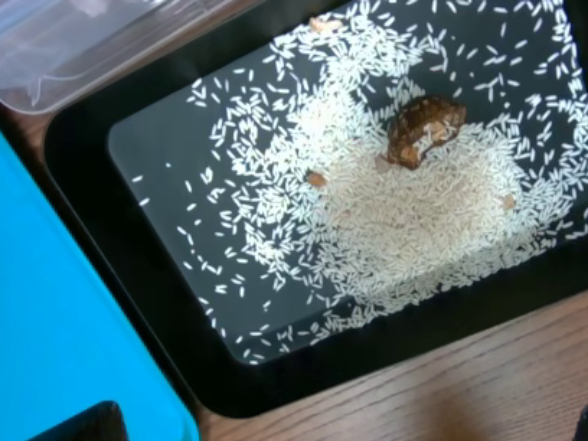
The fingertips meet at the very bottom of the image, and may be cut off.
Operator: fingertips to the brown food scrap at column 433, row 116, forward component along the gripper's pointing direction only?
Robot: 0.161 meters
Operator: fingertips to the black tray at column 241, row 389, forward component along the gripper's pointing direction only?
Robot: 0.156 meters
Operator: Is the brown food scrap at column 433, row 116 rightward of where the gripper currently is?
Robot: Yes
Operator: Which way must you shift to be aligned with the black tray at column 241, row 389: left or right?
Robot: Left
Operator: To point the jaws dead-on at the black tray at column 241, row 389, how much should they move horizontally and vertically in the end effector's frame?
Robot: 0.067 meters left, then 0.123 meters down
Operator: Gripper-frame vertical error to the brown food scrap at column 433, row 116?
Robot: 0.040 meters up
